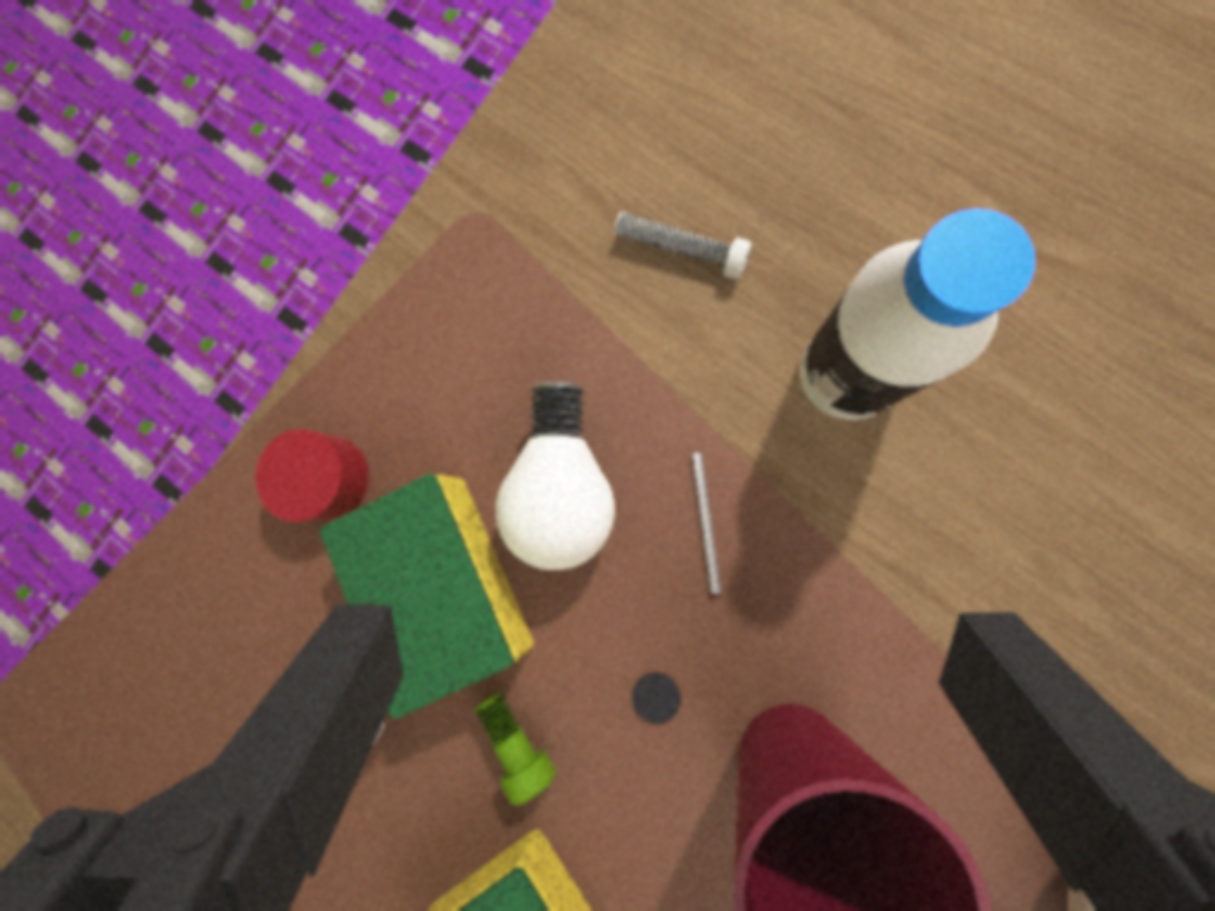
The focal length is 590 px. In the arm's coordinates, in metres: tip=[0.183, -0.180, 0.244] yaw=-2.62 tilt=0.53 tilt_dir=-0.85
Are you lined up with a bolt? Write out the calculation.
Bolt: at (513, 753)
Where the gripper would land: (680, 562)
Offset right in the image ~ -0.077 m
Offset up in the image ~ -0.087 m
Image right, in the arm's axes = (cos(yaw), sin(yaw)) = (cos(-2.62), sin(-2.62)) = (-0.867, -0.498)
Image up, in the arm's axes = (-sin(yaw), cos(yaw)) = (0.498, -0.867)
Move = offset right * image right + offset up * image up = -0.077 * (-0.867, -0.498) + (-0.087) * (0.498, -0.867) = (0.023, 0.114) m
New position = tip + move = (0.183, -0.180) + (0.023, 0.114) = (0.206, -0.066) m
Length of the move = sqrt(0.023**2 + 0.114**2) = 0.116 m
Lined up (within 0.02 m)? 0.116 >= 0.02, so no
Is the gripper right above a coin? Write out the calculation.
Coin: at (656, 698)
Where the gripper would land: (680, 562)
Offset right in the image ~ -0.012 m
Offset up in the image ~ -0.065 m
Image right, in the arm's axes = (cos(yaw), sin(yaw)) = (cos(-2.62), sin(-2.62)) = (-0.867, -0.498)
Image up, in the arm's axes = (-sin(yaw), cos(yaw)) = (0.498, -0.867)
Move = offset right * image right + offset up * image up = -0.012 * (-0.867, -0.498) + (-0.065) * (0.498, -0.867) = (-0.022, 0.062) m
New position = tip + move = (0.183, -0.180) + (-0.022, 0.062) = (0.161, -0.118) m
Length of the move = sqrt((-0.022)**2 + 0.062**2) = 0.066 m
Lined up (within 0.02 m)? 0.066 >= 0.02, so no
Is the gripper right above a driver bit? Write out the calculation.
Driver bit: at (705, 523)
Where the gripper would land: (680, 562)
Offset right in the image ~ 0.012 m
Offset up in the image ~ 0.019 m
Image right, in the arm's axes = (cos(yaw), sin(yaw)) = (cos(-2.62), sin(-2.62)) = (-0.867, -0.498)
Image up, in the arm's axes = (-sin(yaw), cos(yaw)) = (0.498, -0.867)
Move = offset right * image right + offset up * image up = 0.012 * (-0.867, -0.498) + 0.019 * (0.498, -0.867) = (-0.001, -0.022) m
New position = tip + move = (0.183, -0.180) + (-0.001, -0.022) = (0.182, -0.202) m
Length of the move = sqrt((-0.001)**2 + (-0.022)**2) = 0.022 m
Lined up (within 0.02 m)? 0.022 >= 0.02, so no
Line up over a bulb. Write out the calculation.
Bulb: at (556, 487)
Where the gripper would land: (680, 562)
Offset right in the image ~ -0.052 m
Offset up in the image ~ 0.034 m
Image right, in the arm's axes = (cos(yaw), sin(yaw)) = (cos(-2.62), sin(-2.62)) = (-0.867, -0.498)
Image up, in the arm's axes = (-sin(yaw), cos(yaw)) = (0.498, -0.867)
Move = offset right * image right + offset up * image up = -0.052 * (-0.867, -0.498) + 0.034 * (0.498, -0.867) = (0.062, -0.004) m
New position = tip + move = (0.183, -0.180) + (0.062, -0.004) = (0.245, -0.184) m
Length of the move = sqrt(0.062**2 + (-0.004)**2) = 0.062 m
Lined up to begin with (within 0.02 m)? 0.062 >= 0.02, so no
